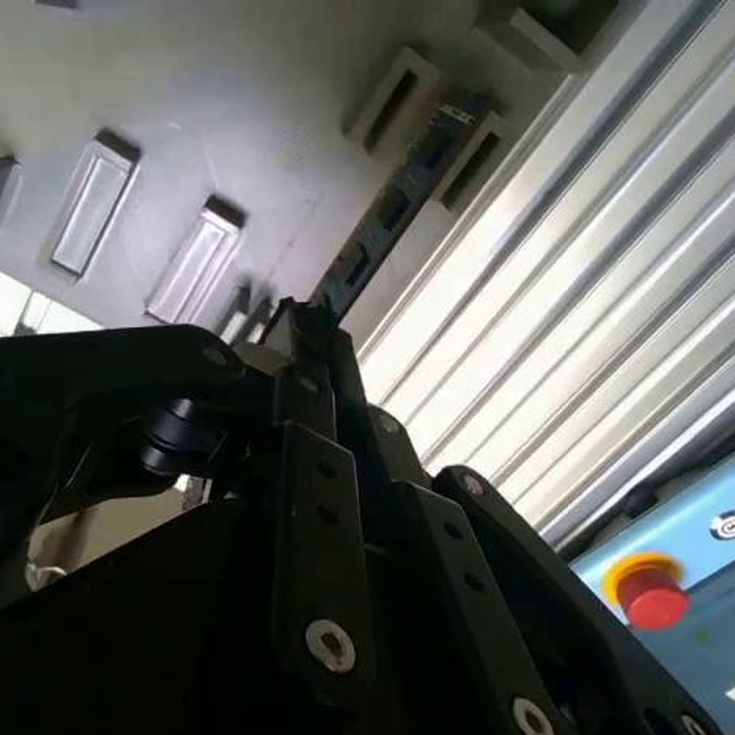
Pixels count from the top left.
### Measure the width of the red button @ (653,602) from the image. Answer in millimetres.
26

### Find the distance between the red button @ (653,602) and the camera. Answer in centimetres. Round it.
29

